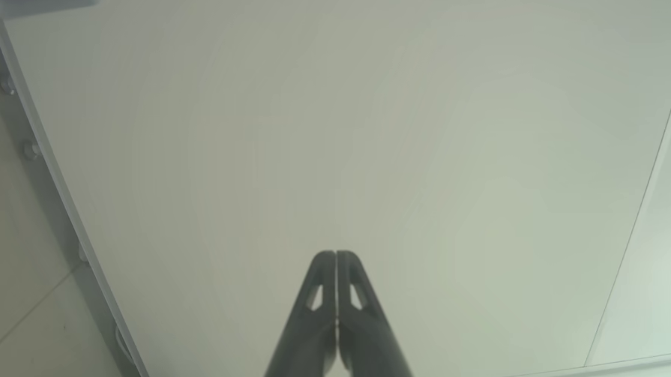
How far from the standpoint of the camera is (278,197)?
2.398 feet

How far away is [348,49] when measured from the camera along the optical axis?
0.65 meters

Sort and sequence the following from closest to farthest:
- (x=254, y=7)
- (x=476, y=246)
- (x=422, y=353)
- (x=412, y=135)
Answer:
(x=254, y=7)
(x=412, y=135)
(x=476, y=246)
(x=422, y=353)

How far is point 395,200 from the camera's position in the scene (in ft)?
2.46

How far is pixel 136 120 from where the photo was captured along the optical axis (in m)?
0.66

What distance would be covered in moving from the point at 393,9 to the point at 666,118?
59.2 cm

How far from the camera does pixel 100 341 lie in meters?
0.83

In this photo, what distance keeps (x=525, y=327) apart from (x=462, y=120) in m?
0.58

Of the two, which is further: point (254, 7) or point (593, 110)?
point (593, 110)

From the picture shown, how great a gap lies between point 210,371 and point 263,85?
71.1 centimetres

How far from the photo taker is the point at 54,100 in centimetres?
64.2

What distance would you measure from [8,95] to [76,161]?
0.599ft

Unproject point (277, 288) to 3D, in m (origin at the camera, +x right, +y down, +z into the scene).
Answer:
(-0.131, 0.226, 0.807)

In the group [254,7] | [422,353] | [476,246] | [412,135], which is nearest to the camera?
[254,7]

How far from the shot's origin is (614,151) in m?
0.73

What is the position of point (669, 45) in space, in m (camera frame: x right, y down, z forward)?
(0.616, -0.267, 0.670)

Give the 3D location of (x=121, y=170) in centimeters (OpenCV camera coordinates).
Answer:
(-39.9, -3.3, 69.2)

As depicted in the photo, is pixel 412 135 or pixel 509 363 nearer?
pixel 412 135

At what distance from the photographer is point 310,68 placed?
0.65 m

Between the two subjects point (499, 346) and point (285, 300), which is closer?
point (285, 300)

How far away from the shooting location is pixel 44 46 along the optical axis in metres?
0.61

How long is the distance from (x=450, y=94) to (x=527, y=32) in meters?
0.16

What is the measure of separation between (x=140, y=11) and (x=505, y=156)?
0.69 meters
